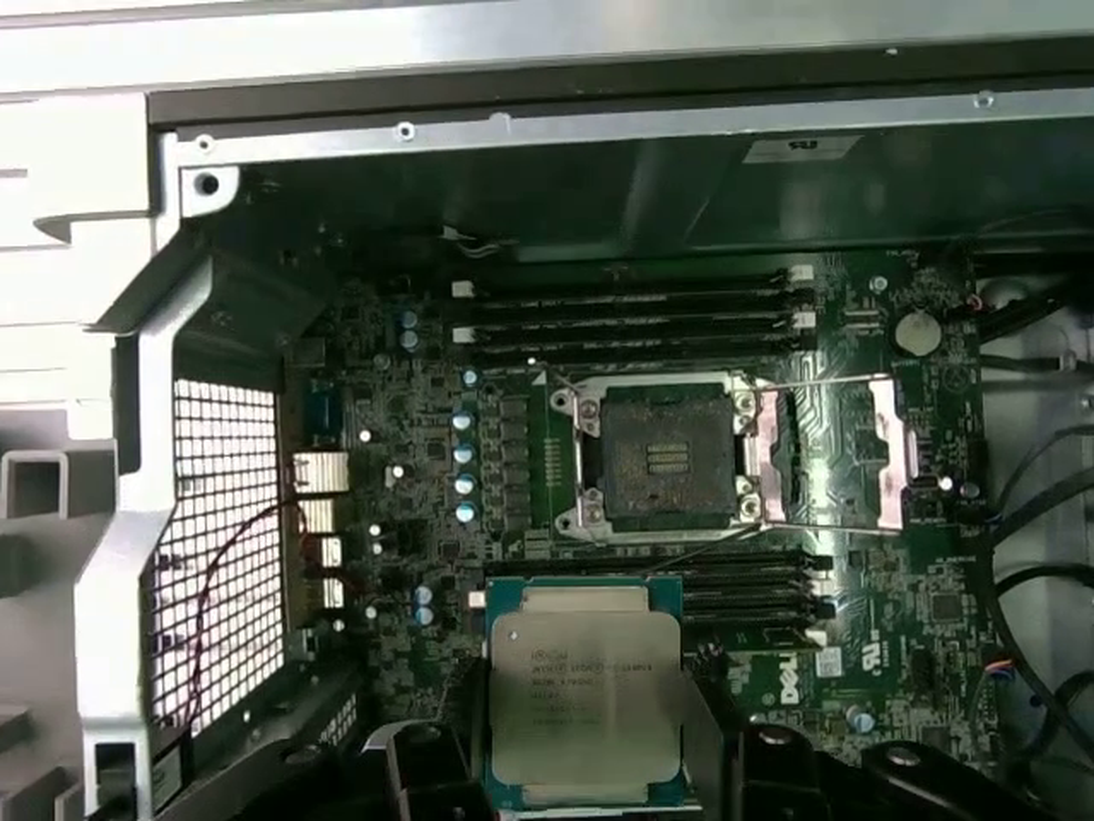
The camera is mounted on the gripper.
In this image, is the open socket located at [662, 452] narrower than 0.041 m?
Nope.
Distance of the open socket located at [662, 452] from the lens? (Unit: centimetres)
30.6 cm.
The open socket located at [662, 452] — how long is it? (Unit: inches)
5.4 in.
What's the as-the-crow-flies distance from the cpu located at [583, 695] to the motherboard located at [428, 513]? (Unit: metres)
0.174 m.
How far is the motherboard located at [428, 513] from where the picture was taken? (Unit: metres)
0.312 m.
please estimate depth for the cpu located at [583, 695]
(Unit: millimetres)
151 mm.
